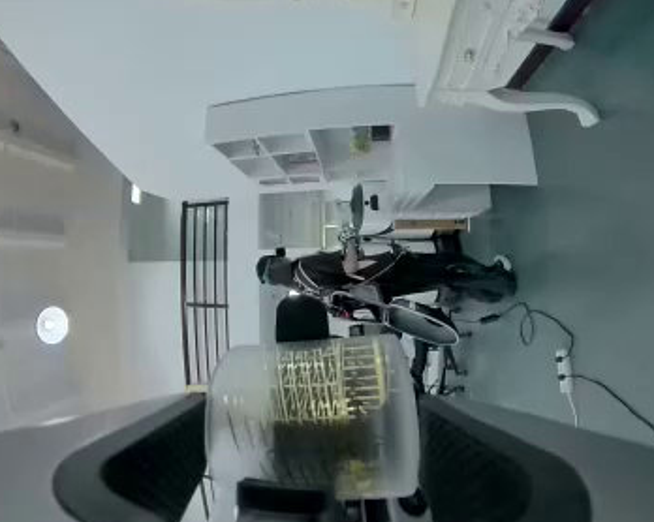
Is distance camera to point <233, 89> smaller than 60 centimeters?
no
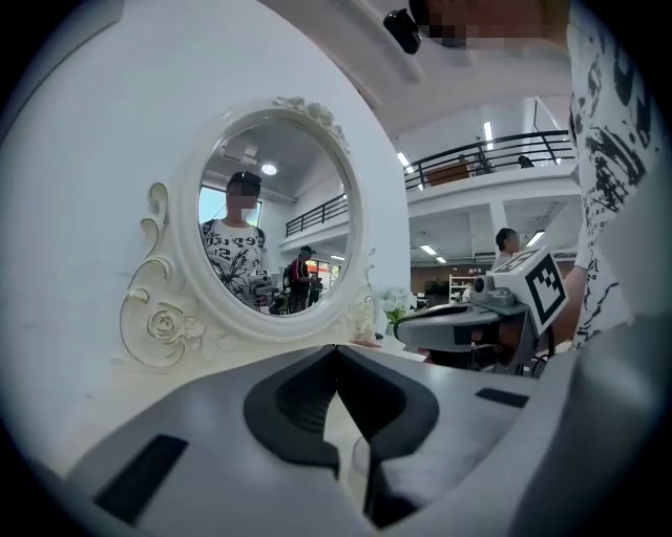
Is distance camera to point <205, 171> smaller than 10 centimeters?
no
